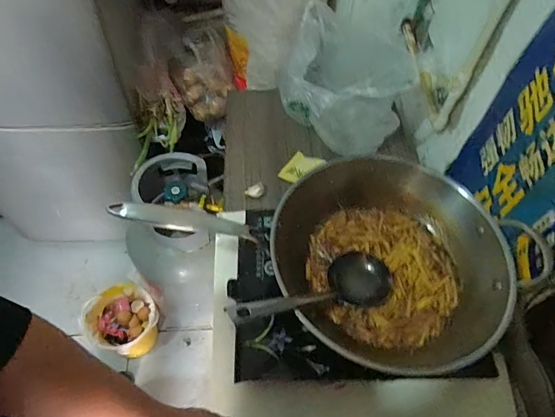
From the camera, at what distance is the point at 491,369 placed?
588 millimetres

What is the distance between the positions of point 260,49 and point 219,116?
0.776ft

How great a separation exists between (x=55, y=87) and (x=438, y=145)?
3.167 feet

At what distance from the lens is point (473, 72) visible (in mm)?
729

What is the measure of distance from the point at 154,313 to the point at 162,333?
0.577ft

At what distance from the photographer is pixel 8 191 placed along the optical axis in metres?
1.437

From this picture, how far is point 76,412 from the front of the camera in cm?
38.9

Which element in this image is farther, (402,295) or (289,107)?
(289,107)

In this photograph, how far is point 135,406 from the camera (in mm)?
411

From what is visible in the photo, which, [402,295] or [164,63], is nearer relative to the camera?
[402,295]

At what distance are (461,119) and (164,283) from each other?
0.797 metres

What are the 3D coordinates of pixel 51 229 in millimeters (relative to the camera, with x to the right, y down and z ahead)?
(-882, 80, 1532)

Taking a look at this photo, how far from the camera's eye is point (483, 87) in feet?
2.375

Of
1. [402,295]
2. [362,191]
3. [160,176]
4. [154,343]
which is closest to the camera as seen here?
[402,295]

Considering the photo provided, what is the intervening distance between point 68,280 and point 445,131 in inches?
57.12

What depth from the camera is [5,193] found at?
144.2 centimetres

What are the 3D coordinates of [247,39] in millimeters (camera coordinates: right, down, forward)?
(-85, -475, 1106)

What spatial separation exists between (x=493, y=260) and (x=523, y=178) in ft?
0.513

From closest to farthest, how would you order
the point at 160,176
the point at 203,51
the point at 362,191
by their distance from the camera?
the point at 362,191
the point at 160,176
the point at 203,51

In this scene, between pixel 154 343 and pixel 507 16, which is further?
pixel 154 343

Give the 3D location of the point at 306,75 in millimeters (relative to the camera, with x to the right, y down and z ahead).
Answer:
(56, -255, 757)

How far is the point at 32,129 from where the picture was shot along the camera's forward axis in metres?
1.049

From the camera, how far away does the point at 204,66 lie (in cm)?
112.6
